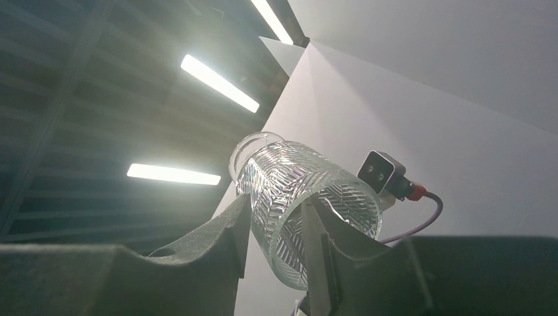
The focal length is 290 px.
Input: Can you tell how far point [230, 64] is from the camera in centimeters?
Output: 268cm.
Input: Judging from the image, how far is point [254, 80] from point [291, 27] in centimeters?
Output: 69cm.
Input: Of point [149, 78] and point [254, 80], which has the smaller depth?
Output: Point [149, 78].
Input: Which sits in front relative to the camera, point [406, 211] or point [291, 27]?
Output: Point [406, 211].
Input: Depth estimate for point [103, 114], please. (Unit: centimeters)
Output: 200cm.
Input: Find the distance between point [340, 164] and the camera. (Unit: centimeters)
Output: 96cm.
